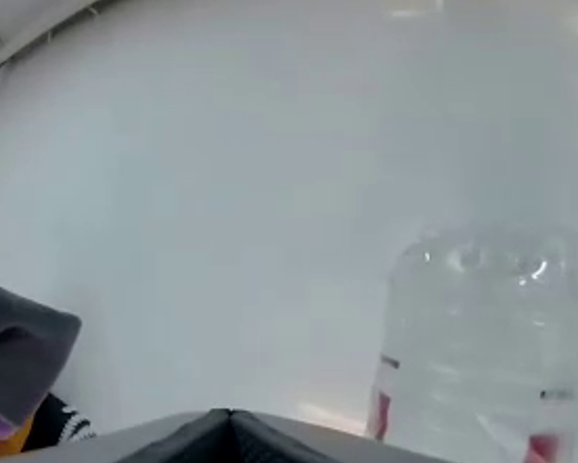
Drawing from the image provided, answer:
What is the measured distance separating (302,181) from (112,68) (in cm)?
118.4

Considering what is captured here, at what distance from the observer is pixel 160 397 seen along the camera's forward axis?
0.806 metres

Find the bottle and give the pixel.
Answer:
(497, 355)

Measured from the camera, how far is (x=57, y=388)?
3.050 ft

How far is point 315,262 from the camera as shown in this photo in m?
0.782

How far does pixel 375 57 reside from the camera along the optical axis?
88.2 centimetres

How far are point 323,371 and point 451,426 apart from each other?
437 mm

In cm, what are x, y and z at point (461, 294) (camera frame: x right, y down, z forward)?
(19.2, 6.7, 33.1)

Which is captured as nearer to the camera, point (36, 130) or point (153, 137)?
point (153, 137)

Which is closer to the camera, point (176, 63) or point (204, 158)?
point (204, 158)

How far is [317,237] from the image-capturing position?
0.796 meters

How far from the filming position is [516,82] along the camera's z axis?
743mm

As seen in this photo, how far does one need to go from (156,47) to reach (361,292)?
131.4 centimetres

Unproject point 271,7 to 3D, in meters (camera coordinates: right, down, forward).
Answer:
(-0.046, -0.847, 1.066)

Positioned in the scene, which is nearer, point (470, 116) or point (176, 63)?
point (470, 116)

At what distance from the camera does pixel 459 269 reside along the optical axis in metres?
0.340

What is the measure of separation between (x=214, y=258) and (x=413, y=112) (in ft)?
2.205

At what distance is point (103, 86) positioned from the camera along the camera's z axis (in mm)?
1274
